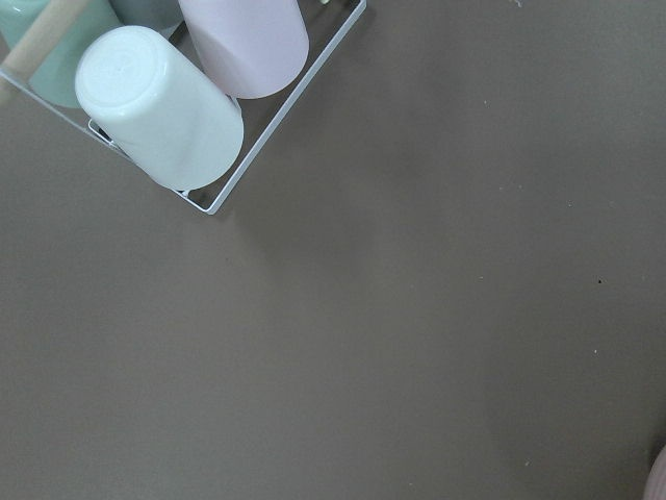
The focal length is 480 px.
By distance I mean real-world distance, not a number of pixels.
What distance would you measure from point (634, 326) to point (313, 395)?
256mm

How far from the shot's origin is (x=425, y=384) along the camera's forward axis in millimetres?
380

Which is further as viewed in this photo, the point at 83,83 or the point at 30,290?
the point at 30,290

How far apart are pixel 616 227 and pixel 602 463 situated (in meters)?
0.18

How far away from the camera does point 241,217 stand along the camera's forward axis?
1.323ft

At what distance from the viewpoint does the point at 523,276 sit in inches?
15.13

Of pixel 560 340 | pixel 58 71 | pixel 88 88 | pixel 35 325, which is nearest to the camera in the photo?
pixel 88 88

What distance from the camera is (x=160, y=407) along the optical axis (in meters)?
0.39

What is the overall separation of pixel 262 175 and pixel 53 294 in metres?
0.20

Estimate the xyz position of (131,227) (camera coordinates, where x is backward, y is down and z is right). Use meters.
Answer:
(-0.408, -0.021, -0.170)

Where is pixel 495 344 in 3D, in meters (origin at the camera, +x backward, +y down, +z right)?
(-0.380, 0.072, 0.127)

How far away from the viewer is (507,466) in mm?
370

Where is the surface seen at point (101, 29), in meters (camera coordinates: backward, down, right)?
(-0.285, -0.132, -0.137)

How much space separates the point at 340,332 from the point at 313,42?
0.811 feet

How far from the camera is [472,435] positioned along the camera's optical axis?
1.227 ft

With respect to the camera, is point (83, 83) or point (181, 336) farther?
point (181, 336)

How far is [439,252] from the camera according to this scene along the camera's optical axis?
39.0cm

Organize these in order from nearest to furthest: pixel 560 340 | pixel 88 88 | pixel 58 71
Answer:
pixel 88 88 → pixel 58 71 → pixel 560 340

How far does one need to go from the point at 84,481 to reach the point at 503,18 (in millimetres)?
514

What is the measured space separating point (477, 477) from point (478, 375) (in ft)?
0.25

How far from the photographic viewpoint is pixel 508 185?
393mm

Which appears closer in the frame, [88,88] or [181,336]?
[88,88]

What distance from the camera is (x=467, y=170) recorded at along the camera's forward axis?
1.299 ft
